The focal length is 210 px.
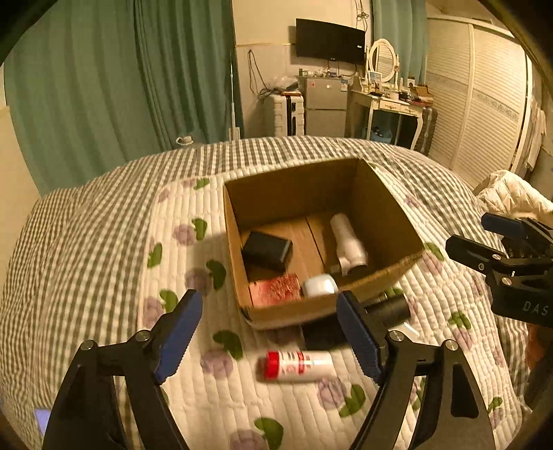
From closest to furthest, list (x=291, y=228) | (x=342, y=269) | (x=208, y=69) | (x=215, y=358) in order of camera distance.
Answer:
(x=215, y=358) → (x=342, y=269) → (x=291, y=228) → (x=208, y=69)

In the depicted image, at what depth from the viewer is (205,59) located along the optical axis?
4.769 feet

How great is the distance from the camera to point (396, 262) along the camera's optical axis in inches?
10.23

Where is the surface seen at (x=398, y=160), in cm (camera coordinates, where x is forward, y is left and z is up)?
(49.1, -36.7, 21.5)

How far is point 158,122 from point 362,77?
85.63 inches

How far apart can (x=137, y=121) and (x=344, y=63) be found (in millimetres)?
2082

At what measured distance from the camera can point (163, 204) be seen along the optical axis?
1.277 feet

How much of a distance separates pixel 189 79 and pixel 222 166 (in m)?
1.864

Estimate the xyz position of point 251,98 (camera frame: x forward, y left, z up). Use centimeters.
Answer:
(178.0, 17.2, 136.6)

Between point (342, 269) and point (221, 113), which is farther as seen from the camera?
point (221, 113)

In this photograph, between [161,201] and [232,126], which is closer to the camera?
[161,201]

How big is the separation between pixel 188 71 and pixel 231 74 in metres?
0.434

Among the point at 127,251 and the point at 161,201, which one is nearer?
the point at 127,251

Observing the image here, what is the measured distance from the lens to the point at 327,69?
62.72 inches

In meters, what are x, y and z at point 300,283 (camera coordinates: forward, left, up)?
(0.303, -0.047, -0.068)

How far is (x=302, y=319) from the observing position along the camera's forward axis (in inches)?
9.27

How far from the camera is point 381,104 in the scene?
1488mm

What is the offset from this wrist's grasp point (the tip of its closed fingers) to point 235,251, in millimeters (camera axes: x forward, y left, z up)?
(123, 39, 18)

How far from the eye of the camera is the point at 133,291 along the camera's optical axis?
0.260m

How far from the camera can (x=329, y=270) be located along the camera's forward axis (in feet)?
1.028

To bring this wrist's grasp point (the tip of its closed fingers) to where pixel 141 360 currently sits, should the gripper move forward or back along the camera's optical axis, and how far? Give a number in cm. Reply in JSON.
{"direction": "back", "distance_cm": 7.3}

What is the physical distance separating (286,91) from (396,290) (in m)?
1.769

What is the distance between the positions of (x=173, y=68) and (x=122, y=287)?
220.0 centimetres

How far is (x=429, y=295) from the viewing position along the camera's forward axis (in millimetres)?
252

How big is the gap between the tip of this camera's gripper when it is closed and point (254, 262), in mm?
179

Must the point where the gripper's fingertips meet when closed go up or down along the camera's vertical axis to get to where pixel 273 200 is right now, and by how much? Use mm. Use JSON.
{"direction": "up", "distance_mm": 92}

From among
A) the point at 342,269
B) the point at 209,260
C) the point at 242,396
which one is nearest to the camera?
the point at 242,396
